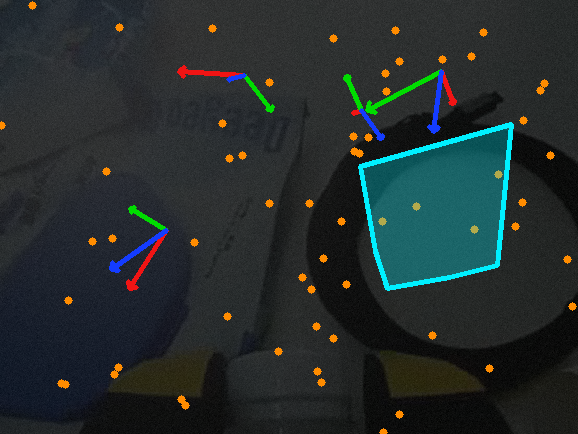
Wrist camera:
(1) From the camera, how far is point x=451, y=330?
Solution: 14.8 cm.
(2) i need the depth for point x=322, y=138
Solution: 20.8 cm.
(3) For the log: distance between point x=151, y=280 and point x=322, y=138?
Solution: 10.7 cm.
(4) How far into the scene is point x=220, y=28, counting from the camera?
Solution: 27.2 cm.
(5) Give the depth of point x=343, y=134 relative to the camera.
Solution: 20.8 cm.
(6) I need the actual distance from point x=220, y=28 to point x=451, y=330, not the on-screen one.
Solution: 23.2 cm.
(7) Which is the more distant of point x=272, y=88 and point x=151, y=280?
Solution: Point x=272, y=88.
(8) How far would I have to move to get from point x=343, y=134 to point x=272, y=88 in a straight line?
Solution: 5.2 cm.
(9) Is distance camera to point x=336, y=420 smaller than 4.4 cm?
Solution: No.
